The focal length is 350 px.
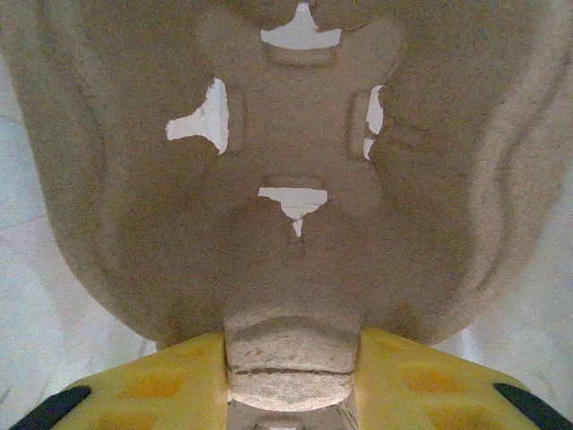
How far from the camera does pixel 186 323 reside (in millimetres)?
86

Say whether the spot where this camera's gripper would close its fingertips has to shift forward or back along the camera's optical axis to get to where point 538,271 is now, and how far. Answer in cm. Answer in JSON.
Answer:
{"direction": "forward", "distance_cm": 20.2}

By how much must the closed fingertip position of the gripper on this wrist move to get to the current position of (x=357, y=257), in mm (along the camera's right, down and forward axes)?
(18, -24, 3)

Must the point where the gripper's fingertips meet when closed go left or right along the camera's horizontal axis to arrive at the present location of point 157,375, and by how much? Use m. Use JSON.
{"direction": "left", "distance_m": 0.028}

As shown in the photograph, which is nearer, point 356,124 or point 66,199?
point 66,199

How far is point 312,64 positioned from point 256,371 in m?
0.078

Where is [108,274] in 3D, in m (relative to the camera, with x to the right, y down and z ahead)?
(-0.040, 0.013, 0.077)

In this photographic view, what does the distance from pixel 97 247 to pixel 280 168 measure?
0.169 feet

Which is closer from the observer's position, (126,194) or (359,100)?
(126,194)

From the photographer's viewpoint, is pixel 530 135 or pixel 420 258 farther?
pixel 420 258

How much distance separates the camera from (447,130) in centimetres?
8.0

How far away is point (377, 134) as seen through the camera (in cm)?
10.0

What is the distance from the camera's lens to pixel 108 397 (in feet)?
0.199

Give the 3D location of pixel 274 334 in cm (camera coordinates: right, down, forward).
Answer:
(-0.3, 2.7, 7.9)

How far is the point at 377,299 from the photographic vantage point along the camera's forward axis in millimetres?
89

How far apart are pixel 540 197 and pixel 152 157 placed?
0.086 meters

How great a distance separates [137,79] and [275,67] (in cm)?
3.5

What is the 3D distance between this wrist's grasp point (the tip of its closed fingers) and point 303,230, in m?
0.032

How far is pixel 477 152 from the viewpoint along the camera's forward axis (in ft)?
0.243

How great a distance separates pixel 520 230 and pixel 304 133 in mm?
58

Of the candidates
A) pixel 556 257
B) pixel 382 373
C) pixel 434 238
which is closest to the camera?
pixel 382 373

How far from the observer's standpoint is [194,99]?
0.088 metres

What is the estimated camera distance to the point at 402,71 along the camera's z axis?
3.45 inches

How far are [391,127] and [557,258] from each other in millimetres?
284

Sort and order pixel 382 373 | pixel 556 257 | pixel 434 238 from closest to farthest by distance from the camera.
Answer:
pixel 382 373 → pixel 434 238 → pixel 556 257

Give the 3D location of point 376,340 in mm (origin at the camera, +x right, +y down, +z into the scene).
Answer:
(21, 29, 81)

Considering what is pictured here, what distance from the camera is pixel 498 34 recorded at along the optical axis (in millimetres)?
67
